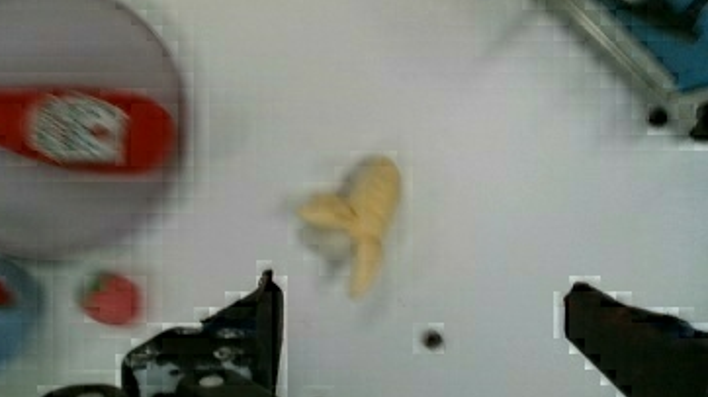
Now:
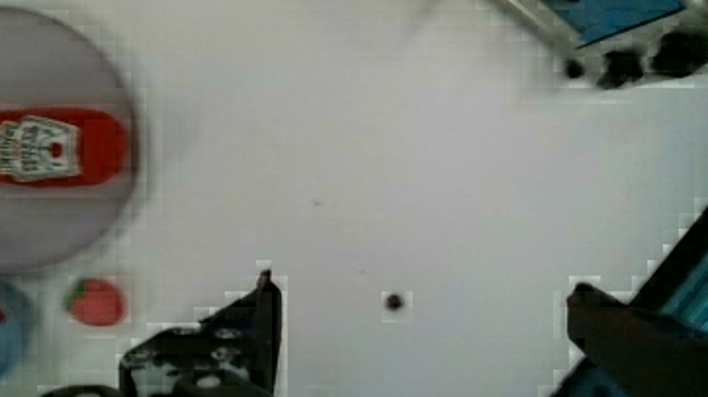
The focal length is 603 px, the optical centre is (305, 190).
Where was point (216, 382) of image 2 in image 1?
on the gripper
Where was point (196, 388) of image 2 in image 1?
on the gripper
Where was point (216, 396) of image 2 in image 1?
on the gripper
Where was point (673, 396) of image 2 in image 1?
on the gripper
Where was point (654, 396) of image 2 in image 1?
on the gripper
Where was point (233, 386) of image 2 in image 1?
on the gripper
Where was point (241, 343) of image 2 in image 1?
on the gripper
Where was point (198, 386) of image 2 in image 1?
on the gripper
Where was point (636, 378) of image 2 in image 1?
on the gripper
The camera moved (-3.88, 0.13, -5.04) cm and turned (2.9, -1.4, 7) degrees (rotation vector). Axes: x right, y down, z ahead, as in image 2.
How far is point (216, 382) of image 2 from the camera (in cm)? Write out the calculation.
Same point in image 1: it moves with the camera, so can't triangulate
Depth ≈ 9.8 cm
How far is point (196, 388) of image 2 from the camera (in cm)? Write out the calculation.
Same point in image 1: it moves with the camera, so can't triangulate
Depth ≈ 9.7 cm
